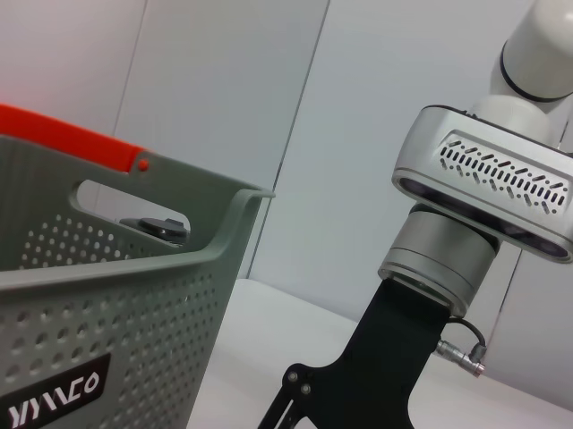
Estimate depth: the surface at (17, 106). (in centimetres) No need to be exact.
It's roughly 45 centimetres from the lens.
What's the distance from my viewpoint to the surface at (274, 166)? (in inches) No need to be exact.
35 inches from the camera.
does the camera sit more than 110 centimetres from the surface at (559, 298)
no
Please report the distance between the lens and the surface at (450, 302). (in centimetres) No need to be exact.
It's about 32 centimetres away.
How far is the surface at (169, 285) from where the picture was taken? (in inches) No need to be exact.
Roughly 11 inches from the viewpoint.
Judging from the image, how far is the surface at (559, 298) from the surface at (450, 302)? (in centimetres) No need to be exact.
About 55 centimetres, straight-line.
